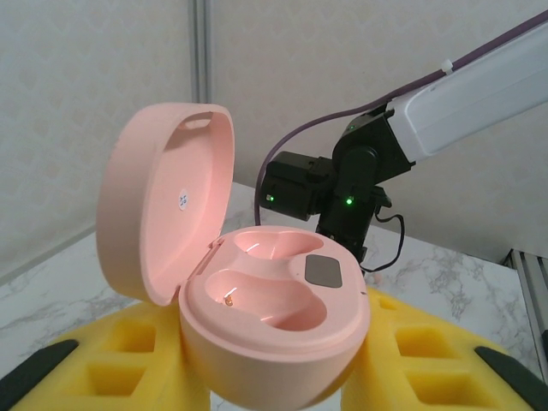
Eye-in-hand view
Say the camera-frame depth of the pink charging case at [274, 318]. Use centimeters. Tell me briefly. 8 centimeters from the camera.
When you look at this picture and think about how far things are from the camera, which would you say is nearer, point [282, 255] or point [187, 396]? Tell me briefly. point [187, 396]
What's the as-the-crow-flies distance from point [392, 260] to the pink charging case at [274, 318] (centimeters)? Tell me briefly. About 56 centimeters.
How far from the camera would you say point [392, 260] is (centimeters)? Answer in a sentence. It's about 59 centimeters away.
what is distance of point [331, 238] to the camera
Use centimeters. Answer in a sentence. It's roughly 37 centimeters from the lens.
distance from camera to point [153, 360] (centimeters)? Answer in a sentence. It's about 6 centimeters away.
